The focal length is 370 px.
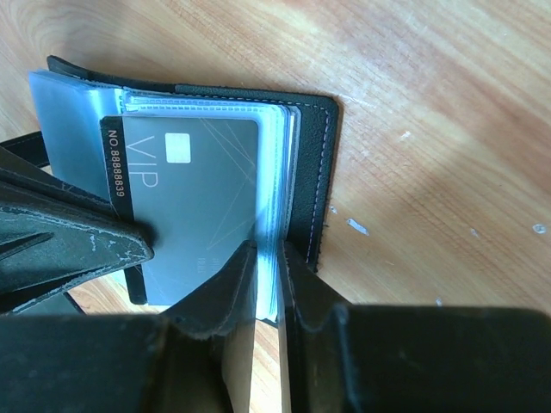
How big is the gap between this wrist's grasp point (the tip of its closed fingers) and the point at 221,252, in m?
0.013

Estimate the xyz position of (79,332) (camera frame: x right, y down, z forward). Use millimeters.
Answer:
(-17, 11, 32)

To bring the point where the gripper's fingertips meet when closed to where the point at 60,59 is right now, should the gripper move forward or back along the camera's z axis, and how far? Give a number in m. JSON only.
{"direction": "forward", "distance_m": 0.032}

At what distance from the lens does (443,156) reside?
0.112 metres

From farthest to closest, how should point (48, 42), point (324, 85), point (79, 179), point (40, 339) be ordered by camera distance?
point (48, 42) → point (79, 179) → point (324, 85) → point (40, 339)

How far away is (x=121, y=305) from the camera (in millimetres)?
241

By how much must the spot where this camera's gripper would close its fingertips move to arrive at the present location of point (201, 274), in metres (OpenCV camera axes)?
(-0.021, 0.012, 0.006)

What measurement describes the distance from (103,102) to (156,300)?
8.6cm

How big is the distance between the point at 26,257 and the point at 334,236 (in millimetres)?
116

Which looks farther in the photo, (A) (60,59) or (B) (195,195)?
(A) (60,59)

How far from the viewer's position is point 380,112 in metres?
0.118

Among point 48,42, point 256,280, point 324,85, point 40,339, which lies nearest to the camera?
point 40,339

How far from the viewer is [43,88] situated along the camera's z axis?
0.525ft

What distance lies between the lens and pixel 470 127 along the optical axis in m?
0.106

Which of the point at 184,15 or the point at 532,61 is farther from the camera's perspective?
the point at 184,15

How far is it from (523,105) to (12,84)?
0.267 metres

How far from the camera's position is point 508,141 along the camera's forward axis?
0.103m

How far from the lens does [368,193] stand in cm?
12.9

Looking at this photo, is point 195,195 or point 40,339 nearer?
point 40,339

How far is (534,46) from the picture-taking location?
0.094 metres

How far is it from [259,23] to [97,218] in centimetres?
9.2

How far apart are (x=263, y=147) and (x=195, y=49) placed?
5.3 centimetres

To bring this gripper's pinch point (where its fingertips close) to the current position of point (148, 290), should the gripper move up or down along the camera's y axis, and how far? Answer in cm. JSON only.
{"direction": "down", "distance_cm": 1.9}

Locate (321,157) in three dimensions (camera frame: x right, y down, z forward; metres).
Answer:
(0.016, -0.017, 0.128)

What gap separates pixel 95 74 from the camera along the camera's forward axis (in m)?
0.166

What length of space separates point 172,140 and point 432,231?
0.093 m

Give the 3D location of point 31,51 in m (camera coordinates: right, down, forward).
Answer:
(-0.138, -0.088, 0.203)
